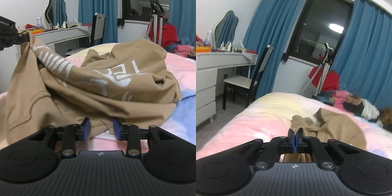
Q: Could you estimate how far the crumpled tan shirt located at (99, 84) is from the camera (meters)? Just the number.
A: 0.132
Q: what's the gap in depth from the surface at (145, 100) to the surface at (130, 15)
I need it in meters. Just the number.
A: 1.192
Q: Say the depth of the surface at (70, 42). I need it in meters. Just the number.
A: 1.685
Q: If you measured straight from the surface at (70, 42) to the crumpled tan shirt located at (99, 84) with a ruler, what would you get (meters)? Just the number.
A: 1.865
